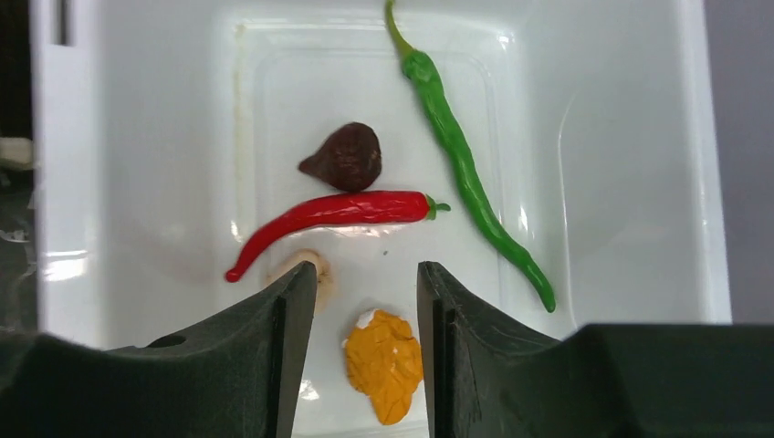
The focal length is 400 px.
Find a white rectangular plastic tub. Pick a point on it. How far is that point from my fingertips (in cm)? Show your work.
Where the fingertips would meet: pixel (365, 268), depth ≈ 14.9 cm
White rectangular plastic tub: pixel (197, 90), depth ≈ 28.5 cm
Ahead = object depth - fingertip depth = 28.5 - 14.9 = 13.6 cm
Right of the fingertips ≈ -12.9 cm
Down from the fingertips ≈ -11.3 cm
Total distance = √(ahead² + right² + down²) = √(13.6² + (-12.9)² + (-11.3)²) = 21.9 cm
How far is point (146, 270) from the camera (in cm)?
19.4
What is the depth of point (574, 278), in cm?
31.1
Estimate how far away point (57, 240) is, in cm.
15.4
